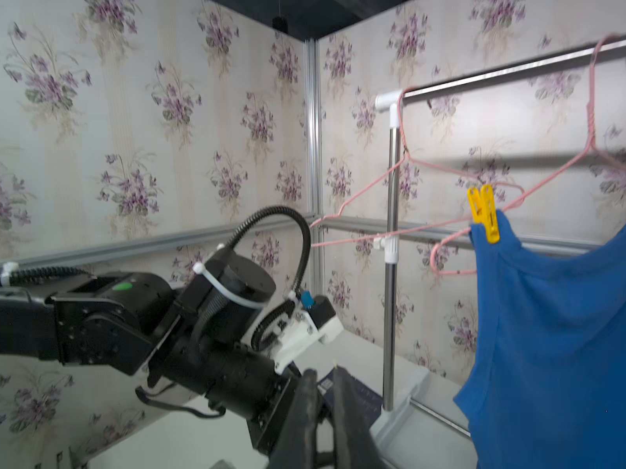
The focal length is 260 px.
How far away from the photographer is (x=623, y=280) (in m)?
0.306

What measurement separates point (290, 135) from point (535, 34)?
0.654 metres

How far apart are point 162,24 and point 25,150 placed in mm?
369

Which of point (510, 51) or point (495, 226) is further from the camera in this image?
point (510, 51)

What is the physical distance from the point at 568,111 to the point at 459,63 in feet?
0.824

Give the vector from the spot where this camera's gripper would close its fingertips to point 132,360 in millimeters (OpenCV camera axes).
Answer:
(-156, 48, 131)

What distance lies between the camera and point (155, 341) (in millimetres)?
231

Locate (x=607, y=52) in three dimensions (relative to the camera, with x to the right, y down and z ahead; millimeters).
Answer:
(310, -179, 263)

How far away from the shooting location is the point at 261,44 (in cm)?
77.8

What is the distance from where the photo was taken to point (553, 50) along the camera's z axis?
1.675 ft

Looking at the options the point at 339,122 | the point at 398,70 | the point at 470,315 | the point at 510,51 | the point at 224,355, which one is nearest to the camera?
the point at 224,355

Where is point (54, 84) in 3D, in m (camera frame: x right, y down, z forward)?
(-0.478, -0.259, 0.503)

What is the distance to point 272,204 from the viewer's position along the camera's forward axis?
2.886ft

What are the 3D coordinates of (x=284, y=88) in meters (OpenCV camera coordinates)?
(-0.090, -0.440, 0.853)

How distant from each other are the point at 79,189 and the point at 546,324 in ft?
2.663

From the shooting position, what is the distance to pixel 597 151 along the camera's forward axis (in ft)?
1.583

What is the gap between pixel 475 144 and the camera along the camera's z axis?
626mm

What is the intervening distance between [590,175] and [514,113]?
0.611ft

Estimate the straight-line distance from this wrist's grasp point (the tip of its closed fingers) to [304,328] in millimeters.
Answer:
218

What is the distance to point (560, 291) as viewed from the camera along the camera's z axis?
297 mm

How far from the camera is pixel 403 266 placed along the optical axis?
79.8cm

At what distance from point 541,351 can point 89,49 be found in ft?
2.917

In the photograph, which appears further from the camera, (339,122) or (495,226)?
(339,122)

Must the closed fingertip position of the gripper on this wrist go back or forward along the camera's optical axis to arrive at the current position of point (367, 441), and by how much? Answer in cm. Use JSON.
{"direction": "back", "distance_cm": 3.1}

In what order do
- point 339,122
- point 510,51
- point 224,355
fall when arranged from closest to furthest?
point 224,355, point 510,51, point 339,122

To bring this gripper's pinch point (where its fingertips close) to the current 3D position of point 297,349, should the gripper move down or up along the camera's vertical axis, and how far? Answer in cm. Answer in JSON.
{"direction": "down", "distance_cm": 6.9}

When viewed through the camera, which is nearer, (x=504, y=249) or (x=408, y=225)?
(x=504, y=249)
